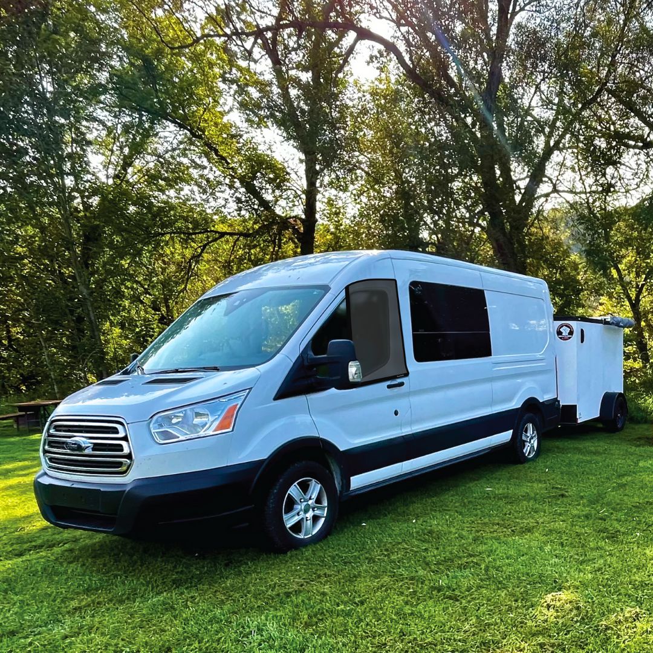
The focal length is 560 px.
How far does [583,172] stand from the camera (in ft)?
49.1

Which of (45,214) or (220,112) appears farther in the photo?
(220,112)

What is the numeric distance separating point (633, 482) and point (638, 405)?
19.6 feet

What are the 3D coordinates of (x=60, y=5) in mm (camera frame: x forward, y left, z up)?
(13773, 6512, 7876)

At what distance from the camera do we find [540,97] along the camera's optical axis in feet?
44.7

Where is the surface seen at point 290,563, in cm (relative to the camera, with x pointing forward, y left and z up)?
(398, 25, -168)

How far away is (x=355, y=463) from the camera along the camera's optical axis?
472cm

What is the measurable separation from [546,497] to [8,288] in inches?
662

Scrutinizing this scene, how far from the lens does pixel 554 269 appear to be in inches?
628

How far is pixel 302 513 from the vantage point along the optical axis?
4266 millimetres

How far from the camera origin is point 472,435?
243 inches

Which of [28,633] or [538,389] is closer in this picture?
[28,633]

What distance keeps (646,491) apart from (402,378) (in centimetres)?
273

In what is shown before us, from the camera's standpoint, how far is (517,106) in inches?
506

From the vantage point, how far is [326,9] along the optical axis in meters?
15.2

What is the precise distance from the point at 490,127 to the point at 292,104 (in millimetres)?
4937

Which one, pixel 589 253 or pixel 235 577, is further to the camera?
pixel 589 253

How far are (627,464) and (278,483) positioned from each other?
4972 mm

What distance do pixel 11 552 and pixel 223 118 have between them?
1570 cm

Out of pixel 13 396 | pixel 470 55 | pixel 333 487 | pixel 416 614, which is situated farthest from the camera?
pixel 13 396

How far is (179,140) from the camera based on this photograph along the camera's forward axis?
55.8 ft

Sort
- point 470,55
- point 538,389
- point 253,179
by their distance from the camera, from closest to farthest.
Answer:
point 538,389 < point 470,55 < point 253,179

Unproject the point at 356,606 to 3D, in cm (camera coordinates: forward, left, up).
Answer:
(332, -18, -165)
